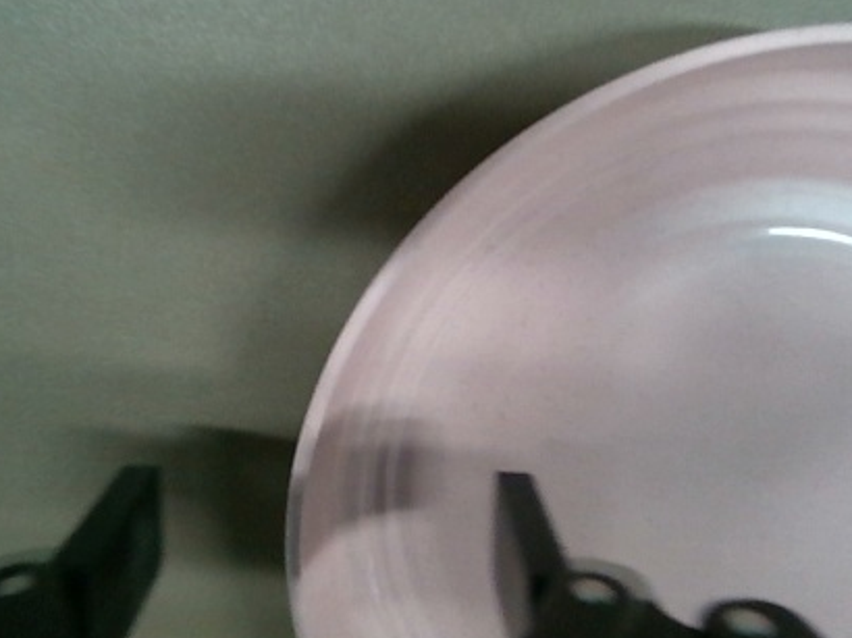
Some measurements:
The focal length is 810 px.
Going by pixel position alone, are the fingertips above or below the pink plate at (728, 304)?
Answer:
below
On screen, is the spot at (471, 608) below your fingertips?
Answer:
yes
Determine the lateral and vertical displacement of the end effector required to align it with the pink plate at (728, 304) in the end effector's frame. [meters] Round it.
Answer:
right 0.08m and up 0.05m
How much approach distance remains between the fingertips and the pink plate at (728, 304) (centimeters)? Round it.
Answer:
around 1cm
